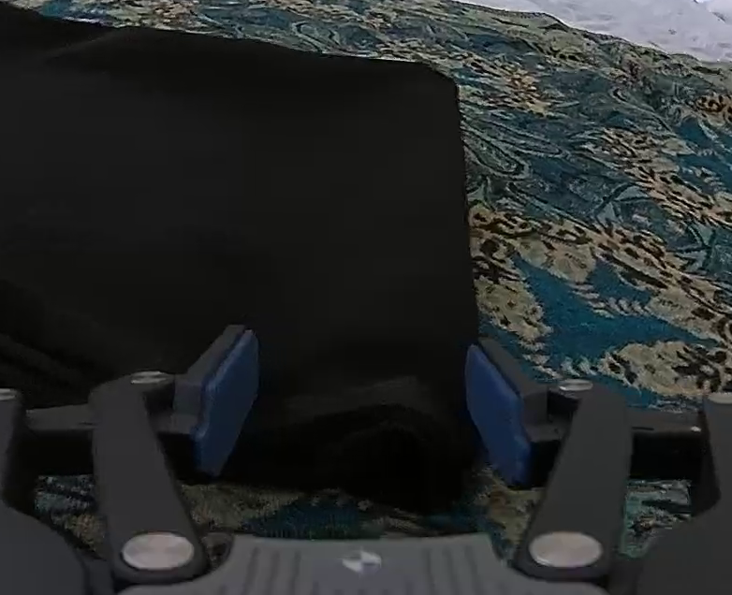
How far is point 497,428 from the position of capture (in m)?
0.104

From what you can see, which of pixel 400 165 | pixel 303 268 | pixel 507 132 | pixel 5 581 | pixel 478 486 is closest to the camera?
pixel 5 581

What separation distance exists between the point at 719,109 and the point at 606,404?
46.8 cm

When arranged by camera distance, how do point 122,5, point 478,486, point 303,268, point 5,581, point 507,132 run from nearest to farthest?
point 5,581 → point 478,486 → point 303,268 → point 507,132 → point 122,5

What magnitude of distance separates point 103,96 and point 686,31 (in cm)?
74.7

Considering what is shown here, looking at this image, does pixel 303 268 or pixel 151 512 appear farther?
pixel 303 268

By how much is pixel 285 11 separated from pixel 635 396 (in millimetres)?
375

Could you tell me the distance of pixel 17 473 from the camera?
0.077 m

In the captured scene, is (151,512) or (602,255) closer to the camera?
(151,512)

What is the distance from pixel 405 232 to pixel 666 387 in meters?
0.091

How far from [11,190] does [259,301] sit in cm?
8.1

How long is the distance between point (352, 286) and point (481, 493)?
0.206 ft

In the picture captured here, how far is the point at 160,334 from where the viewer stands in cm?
15.0

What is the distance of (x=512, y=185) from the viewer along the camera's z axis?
295mm

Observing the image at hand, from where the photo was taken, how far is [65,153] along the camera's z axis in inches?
7.82

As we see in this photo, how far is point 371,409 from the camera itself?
132 millimetres

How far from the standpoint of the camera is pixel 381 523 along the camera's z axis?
0.430ft

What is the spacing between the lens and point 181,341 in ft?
0.488

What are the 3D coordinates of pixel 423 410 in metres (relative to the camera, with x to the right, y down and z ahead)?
(0.011, 0.022, 0.132)

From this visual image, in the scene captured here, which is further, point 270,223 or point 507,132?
point 507,132

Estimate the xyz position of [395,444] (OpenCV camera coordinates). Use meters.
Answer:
(0.006, 0.028, 0.131)

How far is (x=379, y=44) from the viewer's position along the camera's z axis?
43.1cm

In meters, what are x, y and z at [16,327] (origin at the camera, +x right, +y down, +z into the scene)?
(-0.078, 0.009, 0.143)
